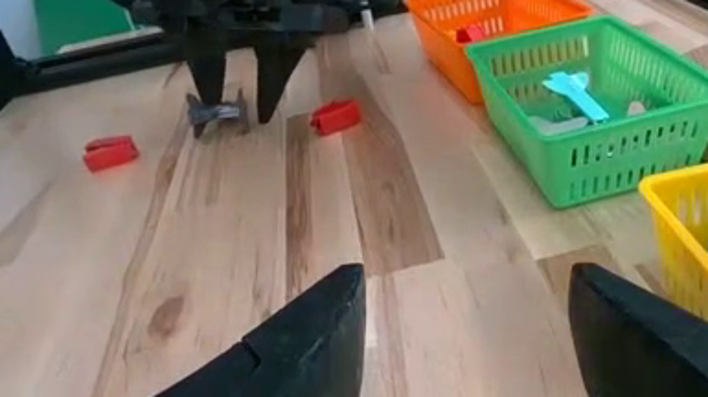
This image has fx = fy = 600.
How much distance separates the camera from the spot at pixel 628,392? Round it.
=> roughly 8 cm
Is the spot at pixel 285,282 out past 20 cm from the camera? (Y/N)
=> Y
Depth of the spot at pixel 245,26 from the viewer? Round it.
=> roughly 48 cm
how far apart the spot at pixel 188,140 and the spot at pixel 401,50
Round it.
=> roughly 22 cm
